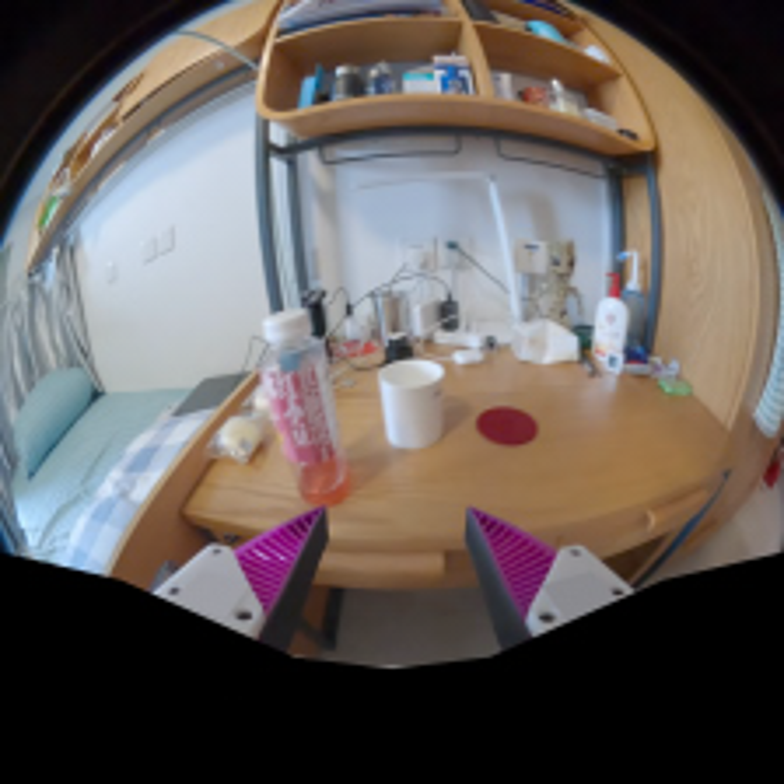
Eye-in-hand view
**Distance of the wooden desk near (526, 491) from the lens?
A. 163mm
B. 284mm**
B

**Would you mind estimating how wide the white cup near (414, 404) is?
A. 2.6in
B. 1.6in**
A

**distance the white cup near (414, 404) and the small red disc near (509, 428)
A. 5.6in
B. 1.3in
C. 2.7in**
A

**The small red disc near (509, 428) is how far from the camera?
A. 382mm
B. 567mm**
A

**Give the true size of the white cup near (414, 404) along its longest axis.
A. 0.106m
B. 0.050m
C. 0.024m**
A

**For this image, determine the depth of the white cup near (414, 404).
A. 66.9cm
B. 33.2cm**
B

